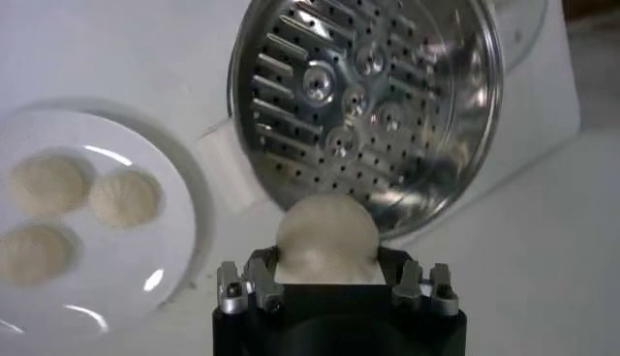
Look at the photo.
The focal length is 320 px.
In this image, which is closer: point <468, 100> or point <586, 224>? point <468, 100>
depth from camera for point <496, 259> approximately 52.8 cm
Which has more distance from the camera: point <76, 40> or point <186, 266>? point <186, 266>
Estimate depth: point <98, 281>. approximately 47.0 cm
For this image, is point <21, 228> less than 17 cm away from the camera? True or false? false
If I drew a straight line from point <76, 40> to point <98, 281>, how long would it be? approximately 33.8 cm
